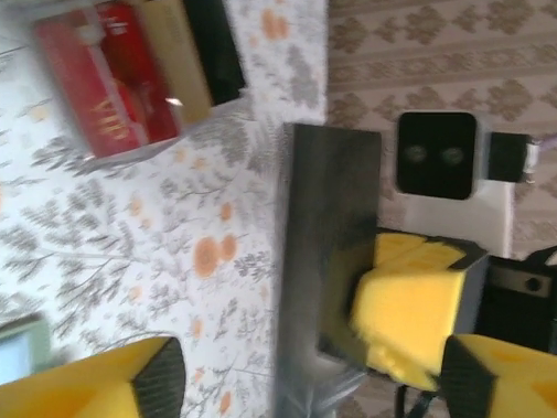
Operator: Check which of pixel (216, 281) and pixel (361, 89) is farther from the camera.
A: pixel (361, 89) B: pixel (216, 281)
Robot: A
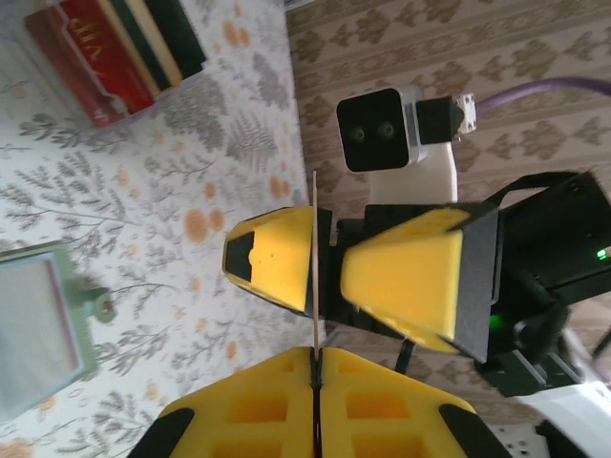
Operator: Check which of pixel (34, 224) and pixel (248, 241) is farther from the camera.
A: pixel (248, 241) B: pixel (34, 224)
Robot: B
